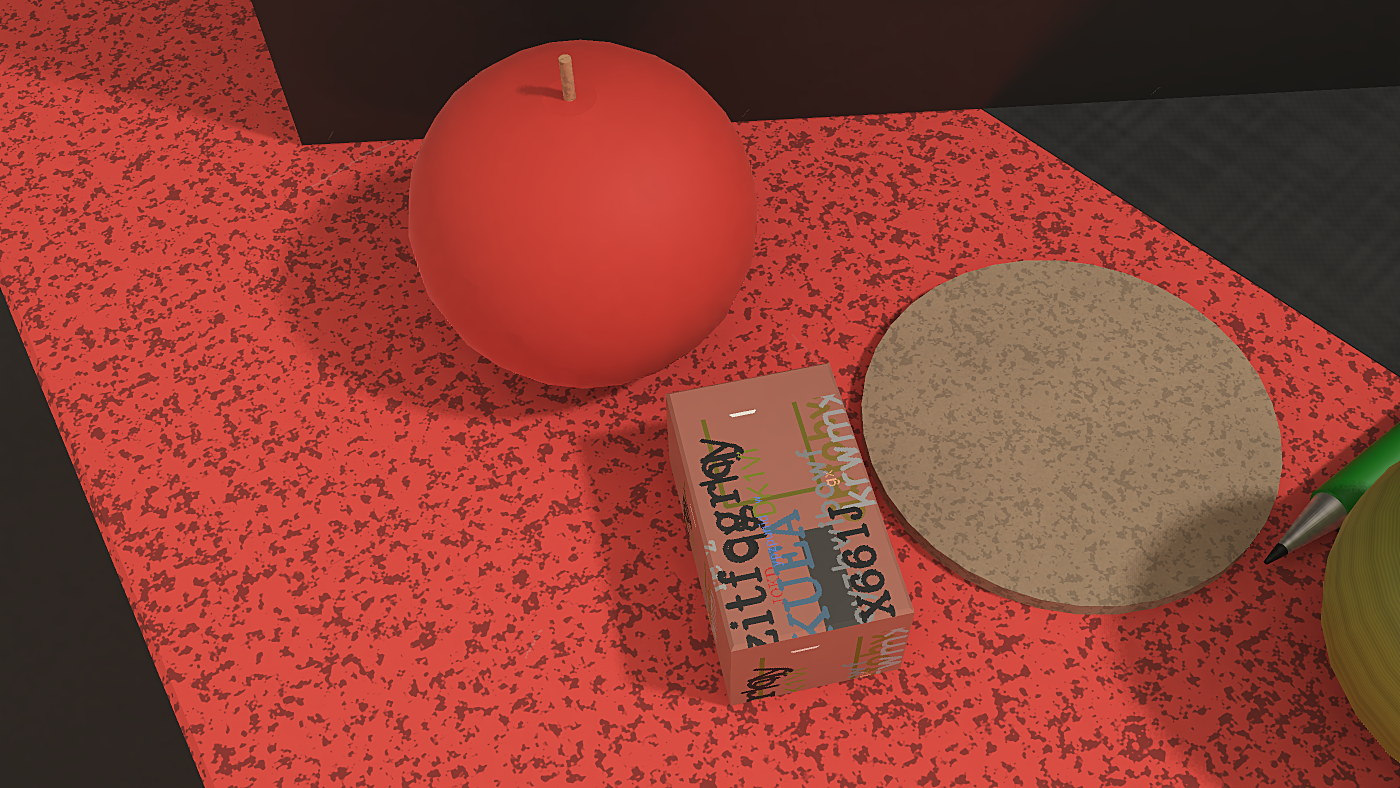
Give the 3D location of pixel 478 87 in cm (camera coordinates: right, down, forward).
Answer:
(-4.6, -6.4, 29.1)

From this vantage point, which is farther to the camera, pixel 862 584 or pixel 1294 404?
pixel 1294 404

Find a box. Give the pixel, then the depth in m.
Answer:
[786, 534], 0.272 m

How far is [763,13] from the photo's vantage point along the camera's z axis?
0.346 m

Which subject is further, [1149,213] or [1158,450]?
[1149,213]

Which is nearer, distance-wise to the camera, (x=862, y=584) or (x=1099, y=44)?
(x=862, y=584)

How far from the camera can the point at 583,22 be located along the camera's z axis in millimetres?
345

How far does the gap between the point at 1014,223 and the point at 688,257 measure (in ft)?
0.364

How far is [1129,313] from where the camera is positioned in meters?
0.332

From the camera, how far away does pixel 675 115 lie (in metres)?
0.284

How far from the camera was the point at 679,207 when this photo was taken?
0.915ft

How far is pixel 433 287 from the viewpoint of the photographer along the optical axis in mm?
295

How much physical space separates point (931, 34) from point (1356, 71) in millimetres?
120

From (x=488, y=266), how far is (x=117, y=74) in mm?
178

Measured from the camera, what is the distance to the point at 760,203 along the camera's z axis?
1.179 ft

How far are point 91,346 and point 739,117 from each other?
17.5cm

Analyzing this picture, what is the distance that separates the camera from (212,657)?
0.950 ft

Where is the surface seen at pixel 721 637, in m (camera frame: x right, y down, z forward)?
(0.004, 0.048, 0.272)
